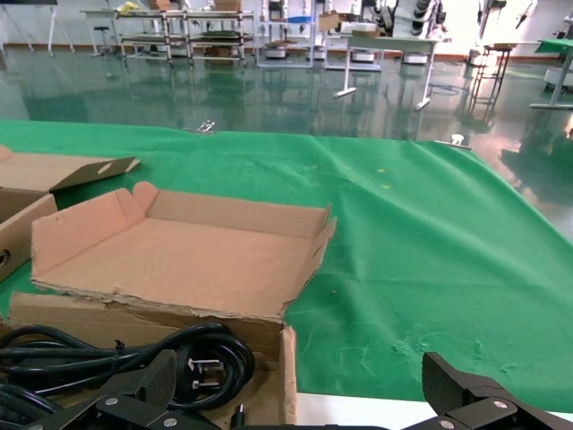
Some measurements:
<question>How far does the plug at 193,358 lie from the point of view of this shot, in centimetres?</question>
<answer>25.2 cm</answer>
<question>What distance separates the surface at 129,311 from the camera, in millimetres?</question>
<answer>280 mm</answer>
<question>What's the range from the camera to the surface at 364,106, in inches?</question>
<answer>120.6 in</answer>
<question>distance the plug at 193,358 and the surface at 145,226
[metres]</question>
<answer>0.226 m</answer>
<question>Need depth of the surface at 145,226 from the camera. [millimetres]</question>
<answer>430 mm</answer>
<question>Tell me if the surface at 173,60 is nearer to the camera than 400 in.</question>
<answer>Yes</answer>
